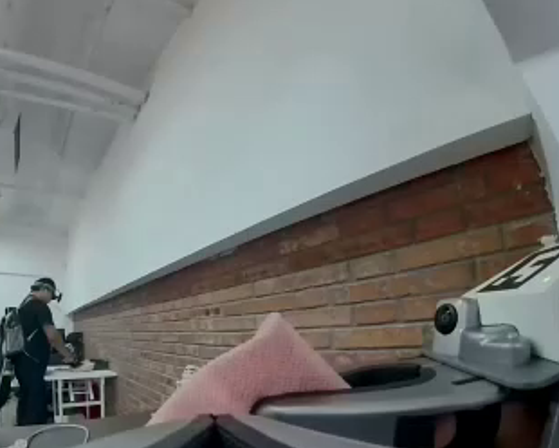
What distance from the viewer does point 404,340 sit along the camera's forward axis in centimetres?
61.0

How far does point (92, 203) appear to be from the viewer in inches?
111.52

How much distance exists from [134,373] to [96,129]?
2564mm

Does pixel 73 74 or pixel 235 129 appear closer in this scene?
pixel 235 129

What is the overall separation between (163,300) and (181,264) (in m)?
0.40

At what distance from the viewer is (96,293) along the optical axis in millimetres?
2122

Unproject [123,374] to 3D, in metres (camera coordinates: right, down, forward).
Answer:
(-1.207, 1.185, 1.692)

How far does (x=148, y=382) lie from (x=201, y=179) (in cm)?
130.7

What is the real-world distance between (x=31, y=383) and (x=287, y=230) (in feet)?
7.44

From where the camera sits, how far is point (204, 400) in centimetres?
9.3

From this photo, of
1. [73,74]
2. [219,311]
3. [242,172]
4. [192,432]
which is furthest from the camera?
[73,74]

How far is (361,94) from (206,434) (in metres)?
0.75

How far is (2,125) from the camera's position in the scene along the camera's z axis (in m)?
1.64

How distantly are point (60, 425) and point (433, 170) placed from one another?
1.43 metres

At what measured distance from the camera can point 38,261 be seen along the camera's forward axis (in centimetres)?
376.3

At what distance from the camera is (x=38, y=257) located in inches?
149.01

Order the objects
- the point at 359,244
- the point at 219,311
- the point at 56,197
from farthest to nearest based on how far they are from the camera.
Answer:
the point at 56,197, the point at 219,311, the point at 359,244

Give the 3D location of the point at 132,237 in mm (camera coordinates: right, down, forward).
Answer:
(-940, 61, 1594)

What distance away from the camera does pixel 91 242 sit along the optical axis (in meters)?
2.57

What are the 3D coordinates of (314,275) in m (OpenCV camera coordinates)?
(0.108, 0.151, 0.823)

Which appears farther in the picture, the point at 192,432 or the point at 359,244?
the point at 359,244

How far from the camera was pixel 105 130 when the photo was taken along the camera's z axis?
2.60m

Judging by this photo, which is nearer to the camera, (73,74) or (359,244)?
(359,244)
